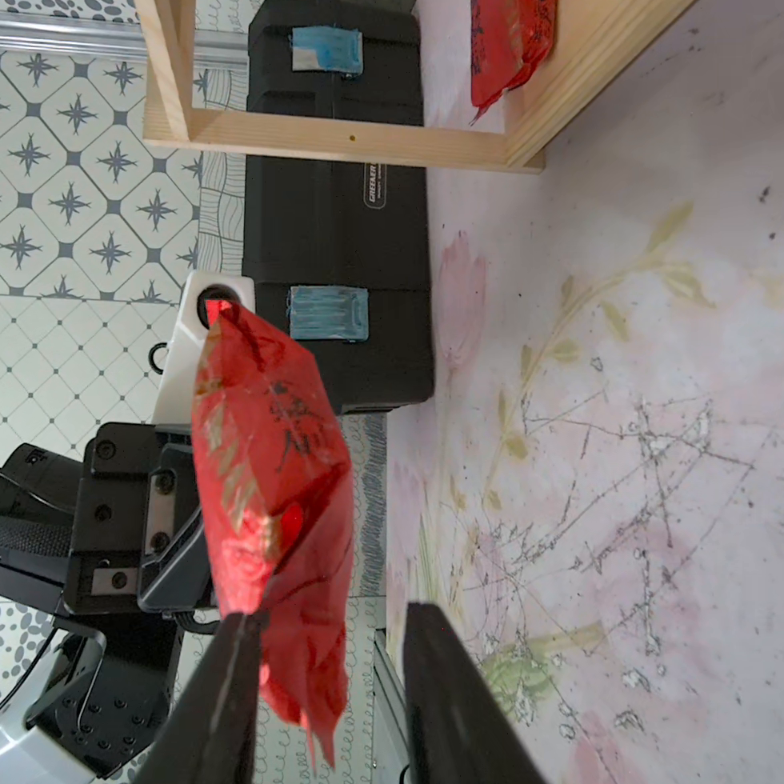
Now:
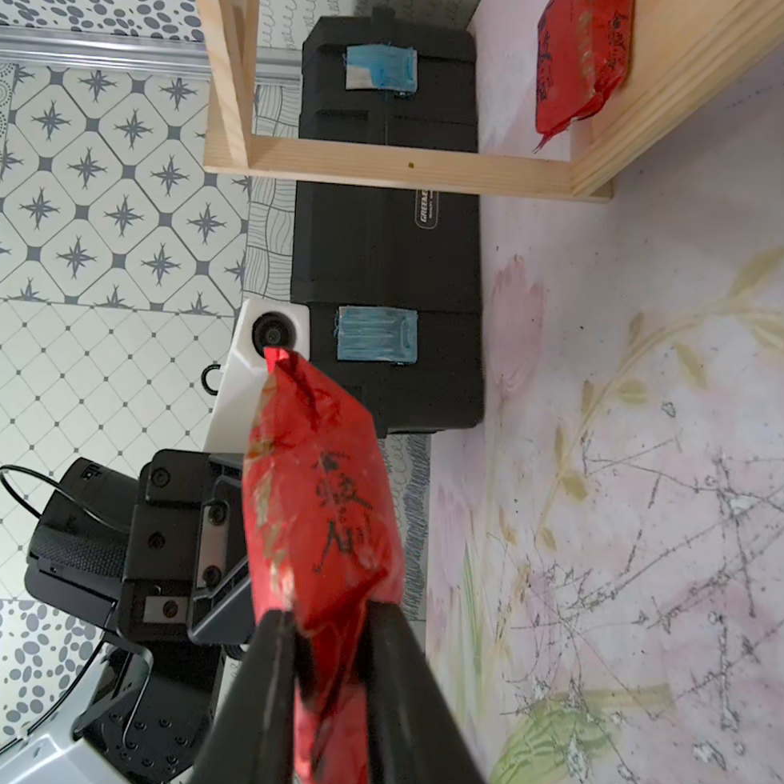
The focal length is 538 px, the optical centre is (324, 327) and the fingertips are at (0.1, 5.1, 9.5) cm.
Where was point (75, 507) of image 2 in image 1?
[19, 491]
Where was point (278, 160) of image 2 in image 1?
[220, 133]
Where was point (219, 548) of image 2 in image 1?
[167, 515]
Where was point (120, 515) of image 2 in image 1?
[67, 495]
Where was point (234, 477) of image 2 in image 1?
[180, 440]
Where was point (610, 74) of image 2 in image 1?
[537, 46]
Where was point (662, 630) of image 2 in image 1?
[594, 572]
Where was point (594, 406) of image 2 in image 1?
[532, 368]
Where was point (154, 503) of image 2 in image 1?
[100, 476]
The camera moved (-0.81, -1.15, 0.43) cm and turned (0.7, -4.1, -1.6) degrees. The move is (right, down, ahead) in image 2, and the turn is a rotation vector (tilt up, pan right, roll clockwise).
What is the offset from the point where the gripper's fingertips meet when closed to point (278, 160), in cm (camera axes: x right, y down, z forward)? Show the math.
Match in image 1: (220, 133)
Lens distortion: small, but non-square pixels can throw off triangulation
Depth ≈ 29.4 cm
Right of the camera ≈ -2.5 cm
Down from the camera ≈ -8.5 cm
From the fingertips = (right, down, depth) - fingertips = (-2.5, -8.5, 29.4) - (0.1, 5.1, 9.5) = (-2.6, -13.6, 19.9) cm
Would closing now pinch that exact spot? no
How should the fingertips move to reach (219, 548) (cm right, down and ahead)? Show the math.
Match in image 1: (167, 515)
Lens distortion: small
With the camera's turn undone = (167, 515) rotated by (-0.7, 4.1, 1.6) degrees = (202, 515)
Shift in y = 515 - 548 = -33 px
Pixels from centre = 515 - 327 = 188 px
Depth = (focal length × move down - pixels from centre × move ahead) / shift = (538 × (-1.15) - 188 × 0.43) / (-33) = (-618.7 - 80.84) / (-33) = -699.54 / (-33) = 21.2 cm
Right of the camera ≈ -4.2 cm
Down from the camera ≈ 8.1 cm
From the fingertips = (right, down, depth) - fingertips = (-4.2, 8.1, 21.2) - (0.1, 5.1, 9.5) = (-4.3, 3.0, 11.7) cm
Would closing now pinch that exact spot? no
